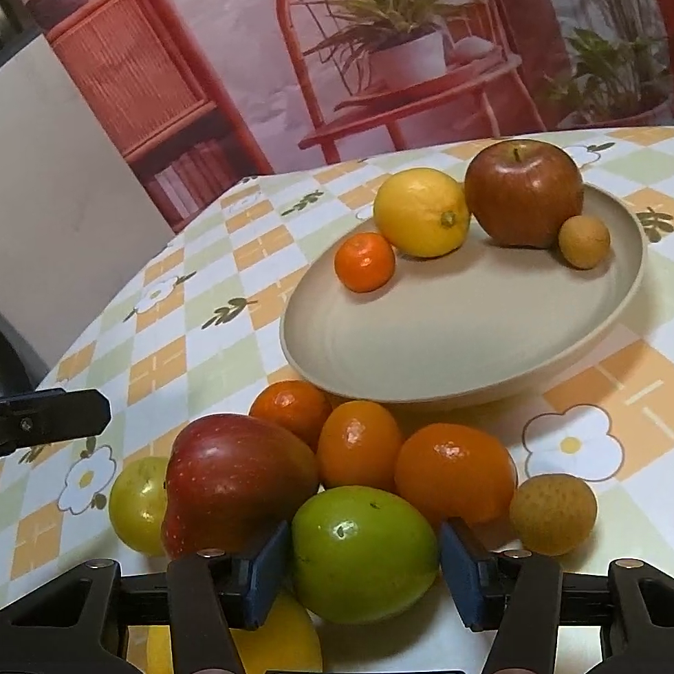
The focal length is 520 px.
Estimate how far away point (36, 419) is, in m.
0.165
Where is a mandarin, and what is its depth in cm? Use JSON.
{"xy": [365, 261], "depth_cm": 29.0}
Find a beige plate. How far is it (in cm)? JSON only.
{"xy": [458, 337], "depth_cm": 24.6}
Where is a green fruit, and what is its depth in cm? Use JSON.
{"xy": [365, 553], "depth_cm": 12.9}
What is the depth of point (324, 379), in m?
0.242
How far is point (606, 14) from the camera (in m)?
0.728
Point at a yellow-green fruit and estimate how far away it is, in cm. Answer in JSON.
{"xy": [138, 505], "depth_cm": 20.7}
